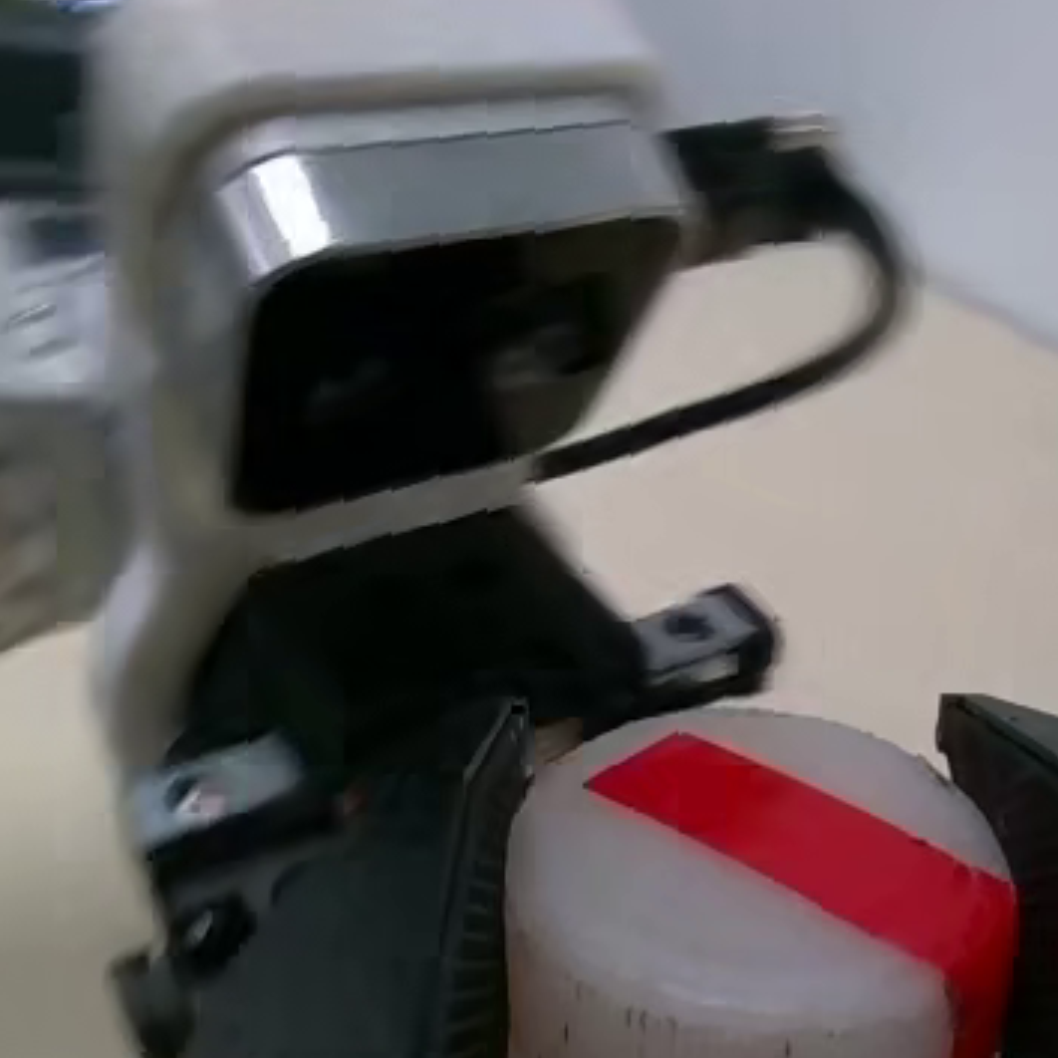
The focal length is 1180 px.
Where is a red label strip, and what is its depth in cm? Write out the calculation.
Position in the image: (880, 877)
Opposite edges: (691, 735), (1002, 1024)
Span in the image = sqrt((1002 - 691)^2 + (1024 - 735)^2) = 425 px
Physical span: about 3.2 cm
Depth = focal length * physical span / span in the image = 1180 * 3.2 / 425 = 8.9 cm
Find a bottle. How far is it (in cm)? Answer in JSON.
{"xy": [760, 913], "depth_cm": 8.0}
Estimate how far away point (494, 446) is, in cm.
13.7
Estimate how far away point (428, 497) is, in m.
0.14
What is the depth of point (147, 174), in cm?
10.1
